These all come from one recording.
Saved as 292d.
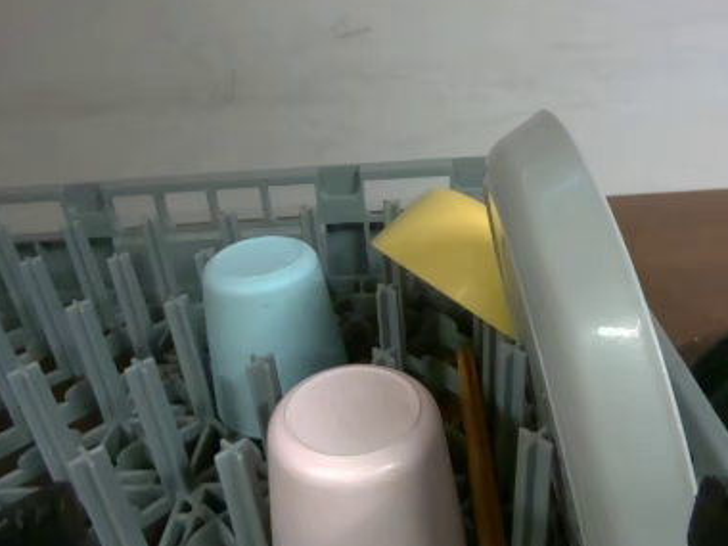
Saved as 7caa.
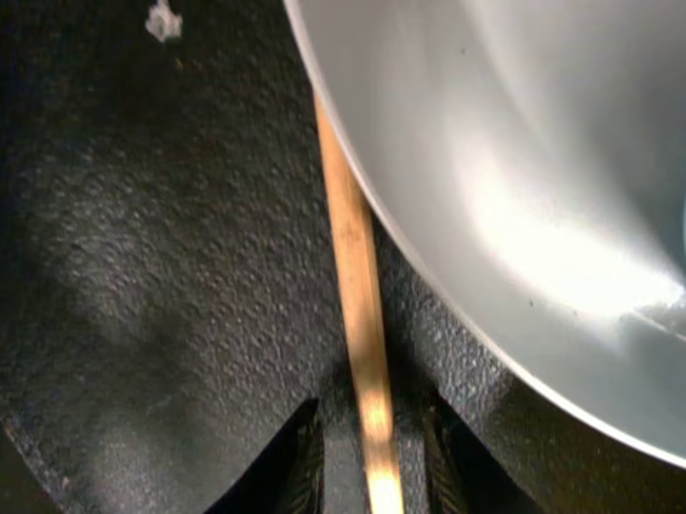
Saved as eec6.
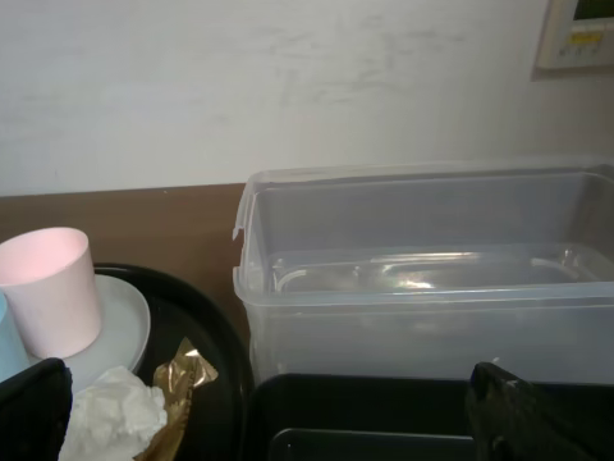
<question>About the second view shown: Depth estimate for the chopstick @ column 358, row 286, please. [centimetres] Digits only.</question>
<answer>8.5</answer>
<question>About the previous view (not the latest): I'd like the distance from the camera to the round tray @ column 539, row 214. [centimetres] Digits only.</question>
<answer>7.5</answer>
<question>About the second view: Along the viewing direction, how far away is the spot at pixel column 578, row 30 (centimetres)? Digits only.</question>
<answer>6.8</answer>
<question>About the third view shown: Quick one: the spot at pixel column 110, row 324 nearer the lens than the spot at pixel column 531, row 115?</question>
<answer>yes</answer>
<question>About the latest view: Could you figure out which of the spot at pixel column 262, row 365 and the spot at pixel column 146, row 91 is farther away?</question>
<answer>spot at pixel column 146, row 91</answer>
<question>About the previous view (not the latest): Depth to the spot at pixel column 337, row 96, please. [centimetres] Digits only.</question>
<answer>6.1</answer>
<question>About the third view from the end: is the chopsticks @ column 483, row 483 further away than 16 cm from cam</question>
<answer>yes</answer>
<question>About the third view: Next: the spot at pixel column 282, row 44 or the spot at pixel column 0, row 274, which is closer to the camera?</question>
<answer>spot at pixel column 0, row 274</answer>
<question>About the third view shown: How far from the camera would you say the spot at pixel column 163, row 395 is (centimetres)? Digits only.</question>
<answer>25.2</answer>
